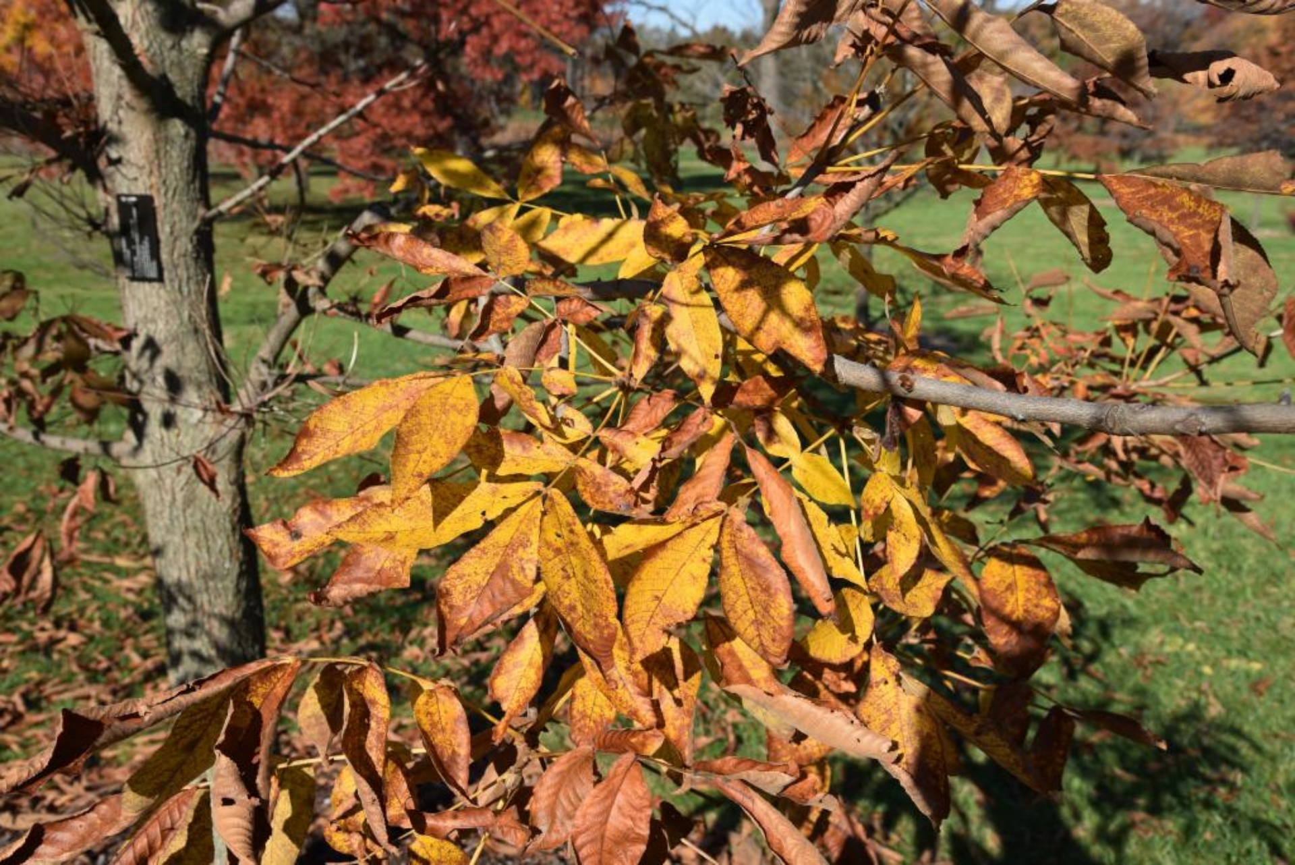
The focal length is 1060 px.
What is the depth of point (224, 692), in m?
0.721
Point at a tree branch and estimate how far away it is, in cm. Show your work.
Pixel: (313, 142)
Endpoints: (205, 222), (425, 61)
Size in the image = sqrt((425 - 205)**2 + (222 - 61)**2) = 273 px
Physical size ~ 45.4 cm
Distance = focal length * physical size / size in the image = 1060 * 45.4 / 273 = 176.3 cm
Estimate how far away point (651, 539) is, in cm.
70.2
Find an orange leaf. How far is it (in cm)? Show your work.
Pixel: (578, 580)
Endpoints: (548, 491), (605, 667)
Size in the image = sqrt((605 - 548)**2 + (667 - 491)**2) = 185 px
Physical size ~ 11.6 cm
Distance = focal length * physical size / size in the image = 1060 * 11.6 / 185 = 66.5 cm
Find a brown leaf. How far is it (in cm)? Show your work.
Pixel: (1119, 552)
Endpoints: (1023, 542), (1199, 567)
Size in the image = sqrt((1199 - 1023)**2 + (567 - 542)**2) = 178 px
Physical size ~ 13.5 cm
Distance = focal length * physical size / size in the image = 1060 * 13.5 / 178 = 80.4 cm
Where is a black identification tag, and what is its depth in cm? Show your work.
Pixel: (139, 239)
Endpoints: (132, 196), (144, 281)
Size in the image = sqrt((144 - 132)**2 + (281 - 196)**2) = 86 px
Physical size ~ 13.8 cm
Distance = focal length * physical size / size in the image = 1060 * 13.8 / 86 = 170.1 cm
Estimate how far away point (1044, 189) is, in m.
0.719
